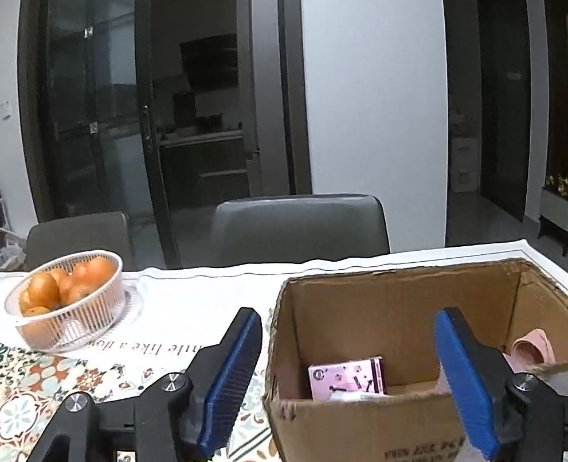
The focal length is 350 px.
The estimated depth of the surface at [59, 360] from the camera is forty-five centimetres.
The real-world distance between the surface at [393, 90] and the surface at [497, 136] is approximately two hundred seventeen centimetres.
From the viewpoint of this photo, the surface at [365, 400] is seventeen centimetres away.
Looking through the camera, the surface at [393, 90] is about one hundred twenty-eight centimetres away.
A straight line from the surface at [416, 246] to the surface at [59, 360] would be one hundred forty-four centimetres long.
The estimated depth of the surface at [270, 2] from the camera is one hundred thirty-three centimetres.
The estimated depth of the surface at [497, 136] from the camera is two hundred seventy-seven centimetres.
